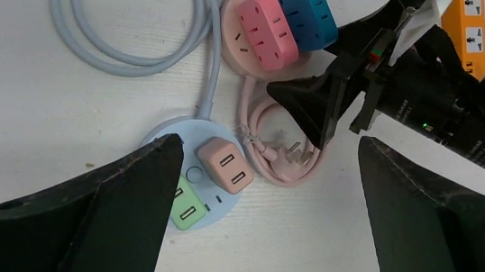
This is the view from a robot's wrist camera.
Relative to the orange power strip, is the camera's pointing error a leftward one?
yes
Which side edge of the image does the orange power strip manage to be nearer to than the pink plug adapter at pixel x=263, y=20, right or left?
right
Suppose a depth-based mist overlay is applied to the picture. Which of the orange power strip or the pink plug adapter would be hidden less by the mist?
the pink plug adapter
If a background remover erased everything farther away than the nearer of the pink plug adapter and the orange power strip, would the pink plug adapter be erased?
no
